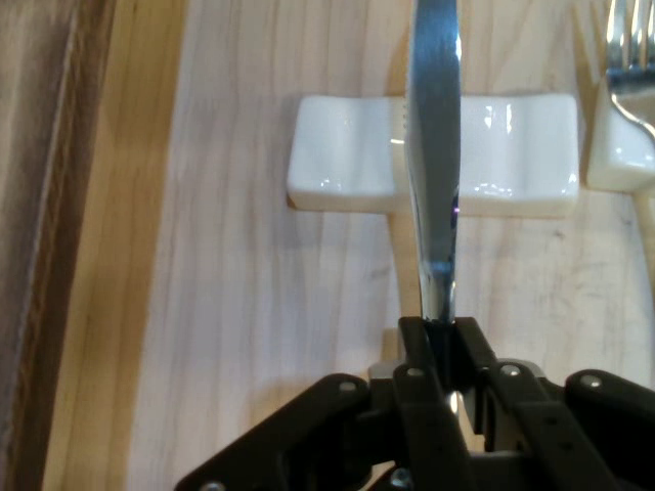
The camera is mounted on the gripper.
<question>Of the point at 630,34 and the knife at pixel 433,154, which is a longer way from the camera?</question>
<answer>The point at 630,34.</answer>
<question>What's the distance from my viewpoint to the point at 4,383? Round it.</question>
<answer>14 cm.</answer>
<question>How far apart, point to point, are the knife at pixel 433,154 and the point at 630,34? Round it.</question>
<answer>12 cm.</answer>
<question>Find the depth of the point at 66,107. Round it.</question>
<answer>16 cm.</answer>
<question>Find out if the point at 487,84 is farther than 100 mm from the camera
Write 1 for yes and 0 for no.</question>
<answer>1</answer>
